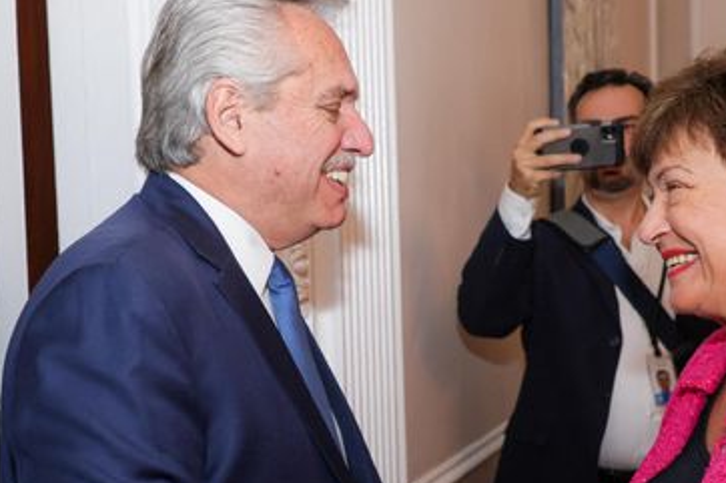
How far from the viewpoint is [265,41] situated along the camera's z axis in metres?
1.32

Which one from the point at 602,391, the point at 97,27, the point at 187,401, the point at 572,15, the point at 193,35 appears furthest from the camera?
the point at 572,15

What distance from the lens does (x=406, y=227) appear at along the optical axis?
2478mm

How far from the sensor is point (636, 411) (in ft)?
8.50

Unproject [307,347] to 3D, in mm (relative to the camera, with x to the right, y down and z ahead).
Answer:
(-79, 151, 1515)

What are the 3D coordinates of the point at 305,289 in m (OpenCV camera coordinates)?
(-0.11, 0.09, 1.97)

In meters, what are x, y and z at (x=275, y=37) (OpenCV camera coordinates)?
(-0.11, -0.25, 1.33)

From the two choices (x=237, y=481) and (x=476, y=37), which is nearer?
(x=237, y=481)

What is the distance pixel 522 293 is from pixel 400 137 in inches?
20.4

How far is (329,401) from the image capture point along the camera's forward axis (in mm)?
1497

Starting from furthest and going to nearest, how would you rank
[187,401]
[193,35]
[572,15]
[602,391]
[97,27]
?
[572,15] → [602,391] → [97,27] → [193,35] → [187,401]

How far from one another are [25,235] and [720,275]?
49.1 inches

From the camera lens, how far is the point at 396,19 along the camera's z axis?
7.64ft

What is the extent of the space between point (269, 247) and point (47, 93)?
30.3 inches

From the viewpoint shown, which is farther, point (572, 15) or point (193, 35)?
point (572, 15)

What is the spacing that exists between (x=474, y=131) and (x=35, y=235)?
1357mm

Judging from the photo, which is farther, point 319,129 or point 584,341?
point 584,341

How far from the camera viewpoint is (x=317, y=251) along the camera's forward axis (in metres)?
2.04

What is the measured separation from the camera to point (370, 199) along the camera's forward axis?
86.7 inches

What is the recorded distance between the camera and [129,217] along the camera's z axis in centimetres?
127

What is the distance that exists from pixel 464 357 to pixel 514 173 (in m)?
0.63

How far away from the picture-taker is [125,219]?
127 cm

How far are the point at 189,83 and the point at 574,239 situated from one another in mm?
1563
